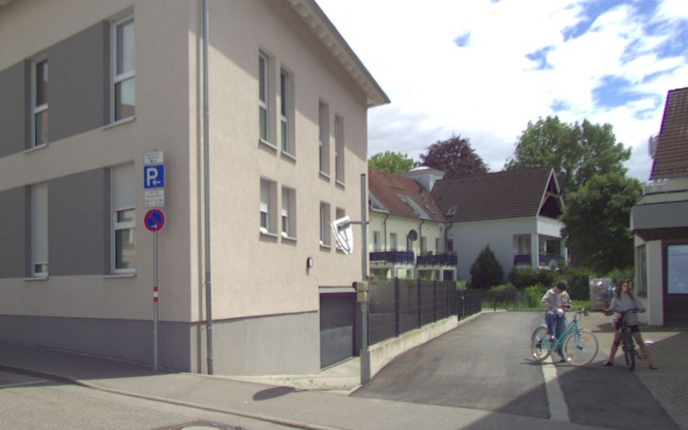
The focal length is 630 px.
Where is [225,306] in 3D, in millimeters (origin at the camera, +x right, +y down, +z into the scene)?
(-2242, 1671, 11683)

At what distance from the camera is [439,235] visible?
5669 centimetres

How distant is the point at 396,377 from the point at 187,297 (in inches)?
147

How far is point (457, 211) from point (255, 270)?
46003 mm

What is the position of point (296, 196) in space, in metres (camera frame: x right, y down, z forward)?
(-1.23, -0.46, 15.99)

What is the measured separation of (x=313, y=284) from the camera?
16940mm

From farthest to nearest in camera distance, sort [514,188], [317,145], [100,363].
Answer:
[514,188] > [317,145] > [100,363]

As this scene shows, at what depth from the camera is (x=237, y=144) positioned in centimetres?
1272

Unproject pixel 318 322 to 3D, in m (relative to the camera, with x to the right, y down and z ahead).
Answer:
(-0.71, 2.85, 17.27)

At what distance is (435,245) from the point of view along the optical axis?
5600 centimetres

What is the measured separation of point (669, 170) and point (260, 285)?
3021cm

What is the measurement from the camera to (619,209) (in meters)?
45.7

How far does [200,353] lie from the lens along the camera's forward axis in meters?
10.7

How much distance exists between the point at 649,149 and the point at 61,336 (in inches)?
1517

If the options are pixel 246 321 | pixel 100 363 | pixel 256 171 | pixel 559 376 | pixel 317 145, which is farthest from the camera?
pixel 317 145

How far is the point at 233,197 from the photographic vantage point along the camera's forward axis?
12383 millimetres

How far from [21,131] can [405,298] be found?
9.53 meters

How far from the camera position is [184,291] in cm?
1059

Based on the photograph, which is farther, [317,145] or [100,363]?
[317,145]

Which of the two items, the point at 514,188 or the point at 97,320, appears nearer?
the point at 97,320

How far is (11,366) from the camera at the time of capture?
34.5ft

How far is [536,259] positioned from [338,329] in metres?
36.2

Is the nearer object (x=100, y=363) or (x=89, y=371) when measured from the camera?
(x=89, y=371)
